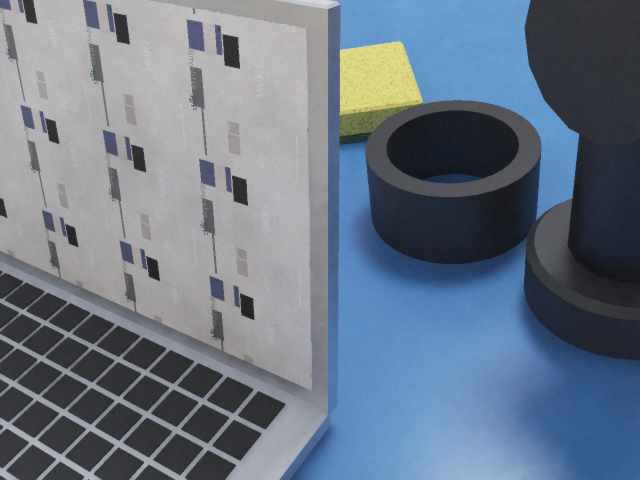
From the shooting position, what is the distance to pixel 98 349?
1.360 ft

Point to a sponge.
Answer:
[373,88]

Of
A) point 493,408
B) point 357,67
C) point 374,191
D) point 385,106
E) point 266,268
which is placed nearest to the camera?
point 266,268

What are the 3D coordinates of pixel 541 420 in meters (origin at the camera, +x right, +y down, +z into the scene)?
(0.102, 0.083, 0.365)

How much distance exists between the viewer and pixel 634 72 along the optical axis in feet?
0.96

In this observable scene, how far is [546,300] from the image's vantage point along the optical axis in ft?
1.29

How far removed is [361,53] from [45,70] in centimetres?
28.9

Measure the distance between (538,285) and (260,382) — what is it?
0.14 meters

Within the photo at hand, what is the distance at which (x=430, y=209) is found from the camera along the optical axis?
0.43m

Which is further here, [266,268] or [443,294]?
[443,294]

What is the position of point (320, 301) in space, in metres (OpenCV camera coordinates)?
(0.000, 0.026, 0.338)

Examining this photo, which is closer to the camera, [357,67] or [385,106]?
[385,106]

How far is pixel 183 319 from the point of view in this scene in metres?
0.40

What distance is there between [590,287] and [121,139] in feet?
0.76

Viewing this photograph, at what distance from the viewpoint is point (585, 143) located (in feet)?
1.16

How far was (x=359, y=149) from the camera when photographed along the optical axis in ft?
1.82

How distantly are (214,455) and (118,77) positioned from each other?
0.566 feet

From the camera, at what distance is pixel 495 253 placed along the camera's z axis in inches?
17.80
